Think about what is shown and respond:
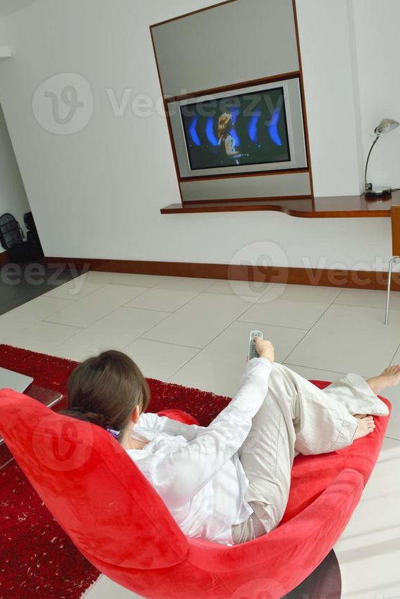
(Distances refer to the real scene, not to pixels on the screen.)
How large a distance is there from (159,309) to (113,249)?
1.30 m

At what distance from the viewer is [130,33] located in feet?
13.0

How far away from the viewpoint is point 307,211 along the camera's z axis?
10.9 ft

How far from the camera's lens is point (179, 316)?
380 centimetres

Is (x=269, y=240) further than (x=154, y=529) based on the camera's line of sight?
Yes

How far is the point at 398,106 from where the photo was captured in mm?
3232

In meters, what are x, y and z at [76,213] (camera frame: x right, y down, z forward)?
(-1.27, -0.88, 5.13)

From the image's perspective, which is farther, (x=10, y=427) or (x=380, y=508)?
(x=380, y=508)

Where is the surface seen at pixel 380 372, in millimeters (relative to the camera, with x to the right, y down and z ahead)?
(947, 380, 2648)

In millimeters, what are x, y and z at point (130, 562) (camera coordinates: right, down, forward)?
(-152, 576, 1116)

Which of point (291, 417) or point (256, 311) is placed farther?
point (256, 311)

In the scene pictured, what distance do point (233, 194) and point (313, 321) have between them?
130 centimetres

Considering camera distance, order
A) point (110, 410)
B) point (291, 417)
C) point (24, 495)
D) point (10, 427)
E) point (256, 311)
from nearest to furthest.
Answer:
point (10, 427) < point (110, 410) < point (291, 417) < point (24, 495) < point (256, 311)

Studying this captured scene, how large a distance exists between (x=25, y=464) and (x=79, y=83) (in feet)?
13.5

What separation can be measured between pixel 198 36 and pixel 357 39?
1.15 meters

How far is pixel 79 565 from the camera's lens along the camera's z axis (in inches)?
71.3

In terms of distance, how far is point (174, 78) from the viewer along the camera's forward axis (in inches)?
153

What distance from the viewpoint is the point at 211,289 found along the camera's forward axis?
13.9 ft

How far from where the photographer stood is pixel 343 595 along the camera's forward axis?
5.14 ft

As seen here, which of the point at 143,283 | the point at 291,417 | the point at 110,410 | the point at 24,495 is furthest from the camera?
the point at 143,283

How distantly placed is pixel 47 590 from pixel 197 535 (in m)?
0.76

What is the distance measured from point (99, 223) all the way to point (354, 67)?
9.13 feet

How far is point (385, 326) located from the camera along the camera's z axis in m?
3.11
